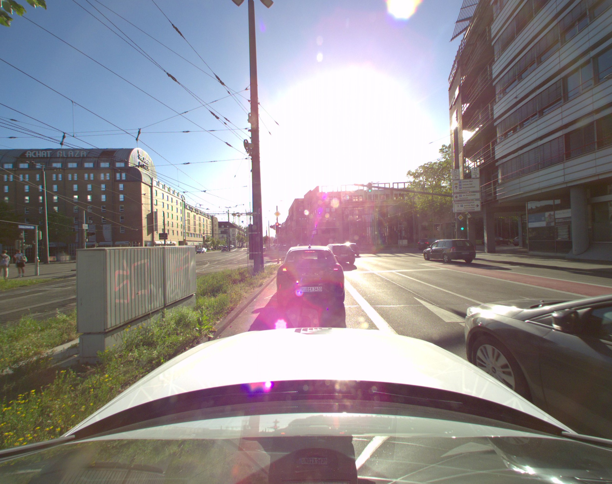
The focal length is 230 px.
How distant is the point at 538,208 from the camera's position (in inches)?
693

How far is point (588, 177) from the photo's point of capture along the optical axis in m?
12.1

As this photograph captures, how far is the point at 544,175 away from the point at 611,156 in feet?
11.0

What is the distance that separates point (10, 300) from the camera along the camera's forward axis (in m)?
8.23

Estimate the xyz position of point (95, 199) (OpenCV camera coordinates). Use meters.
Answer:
(-55.37, -10.52, 59.03)

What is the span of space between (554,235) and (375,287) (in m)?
17.7

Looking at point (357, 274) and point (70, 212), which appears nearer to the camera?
point (357, 274)

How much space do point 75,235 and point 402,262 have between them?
62.9 metres

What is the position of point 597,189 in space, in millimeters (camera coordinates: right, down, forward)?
(16027, -2799, 12786)

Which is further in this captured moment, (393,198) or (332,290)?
(393,198)

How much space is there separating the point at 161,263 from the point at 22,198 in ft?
293

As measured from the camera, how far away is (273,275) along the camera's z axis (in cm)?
1028

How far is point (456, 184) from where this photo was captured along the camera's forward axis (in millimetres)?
20218

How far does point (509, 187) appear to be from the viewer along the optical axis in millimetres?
17373

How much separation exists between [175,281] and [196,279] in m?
0.83

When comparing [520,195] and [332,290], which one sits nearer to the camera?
[332,290]

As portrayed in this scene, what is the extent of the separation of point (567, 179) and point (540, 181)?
5.48 feet

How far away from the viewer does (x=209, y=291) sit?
6943 millimetres

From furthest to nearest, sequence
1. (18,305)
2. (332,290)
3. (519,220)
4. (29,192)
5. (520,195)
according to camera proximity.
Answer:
(29,192), (519,220), (520,195), (18,305), (332,290)

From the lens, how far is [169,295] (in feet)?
14.0

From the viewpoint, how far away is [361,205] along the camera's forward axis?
74.2 m

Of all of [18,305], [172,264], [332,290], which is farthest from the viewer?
[18,305]

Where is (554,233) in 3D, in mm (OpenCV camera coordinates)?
(17339, -532, 16238)
